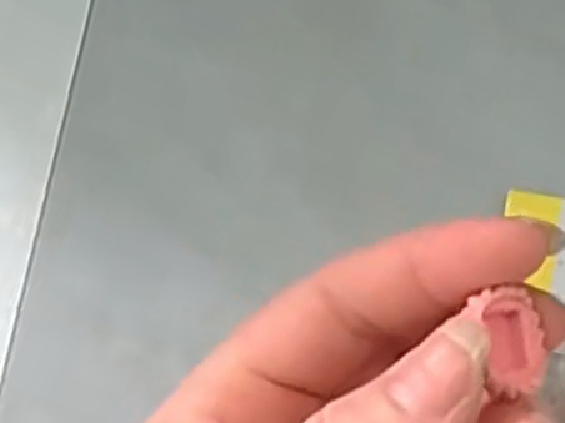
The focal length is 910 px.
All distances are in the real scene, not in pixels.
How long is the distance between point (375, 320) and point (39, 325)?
0.103m

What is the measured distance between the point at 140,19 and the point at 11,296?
0.278ft

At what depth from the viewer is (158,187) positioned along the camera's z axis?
0.248 m

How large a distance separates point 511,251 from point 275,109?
0.107 metres

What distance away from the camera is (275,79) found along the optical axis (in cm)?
25.7

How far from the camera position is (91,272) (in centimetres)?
24.4

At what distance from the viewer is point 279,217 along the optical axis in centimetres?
24.2

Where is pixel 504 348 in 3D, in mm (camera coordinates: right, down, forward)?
(42, 26, 170)

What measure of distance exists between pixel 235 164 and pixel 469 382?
11.2cm

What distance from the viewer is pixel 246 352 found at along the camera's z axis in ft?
0.592

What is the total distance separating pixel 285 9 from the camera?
26.6 cm

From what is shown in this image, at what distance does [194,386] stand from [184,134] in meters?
0.090

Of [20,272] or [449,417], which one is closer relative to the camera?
[449,417]

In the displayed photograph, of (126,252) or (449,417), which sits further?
(126,252)

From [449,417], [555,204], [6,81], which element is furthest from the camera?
[6,81]

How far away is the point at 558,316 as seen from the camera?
0.171 m

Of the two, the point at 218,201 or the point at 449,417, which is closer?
the point at 449,417

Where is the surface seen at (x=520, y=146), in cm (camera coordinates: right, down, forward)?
(6.4, -1.8, 24.1)

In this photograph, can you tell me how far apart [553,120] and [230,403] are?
0.124m

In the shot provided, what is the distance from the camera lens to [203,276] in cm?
23.8

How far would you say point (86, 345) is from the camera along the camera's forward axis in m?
0.237

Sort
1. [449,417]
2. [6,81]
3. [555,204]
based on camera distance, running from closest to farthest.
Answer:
[449,417], [555,204], [6,81]

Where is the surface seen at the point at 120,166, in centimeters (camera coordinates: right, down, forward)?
(-4.2, -1.2, 25.4)
